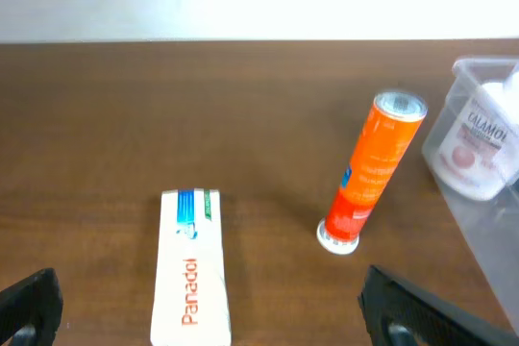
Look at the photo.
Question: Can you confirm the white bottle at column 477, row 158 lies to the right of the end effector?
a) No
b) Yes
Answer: b

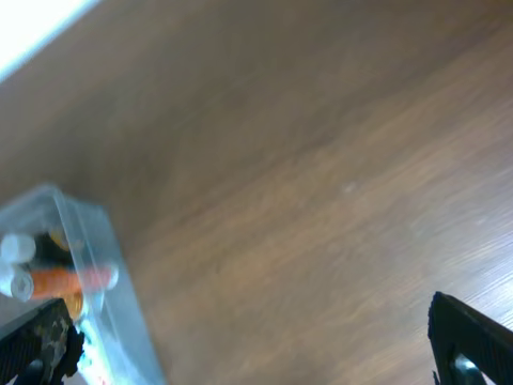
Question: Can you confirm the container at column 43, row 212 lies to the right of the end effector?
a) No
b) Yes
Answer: a

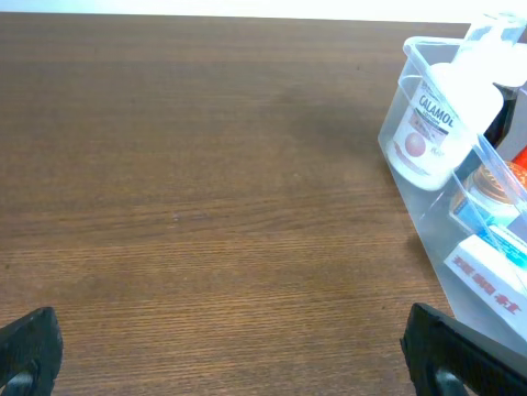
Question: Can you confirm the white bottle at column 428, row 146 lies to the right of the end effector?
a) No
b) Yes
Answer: b

